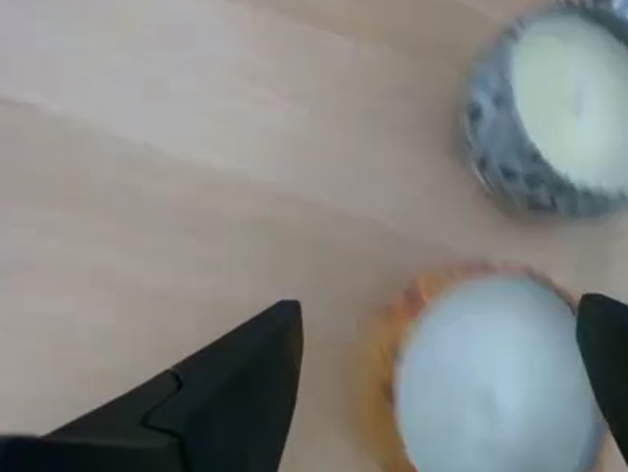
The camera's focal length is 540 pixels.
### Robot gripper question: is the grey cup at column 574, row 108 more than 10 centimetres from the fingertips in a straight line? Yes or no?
No

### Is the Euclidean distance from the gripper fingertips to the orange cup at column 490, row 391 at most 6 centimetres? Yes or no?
Yes

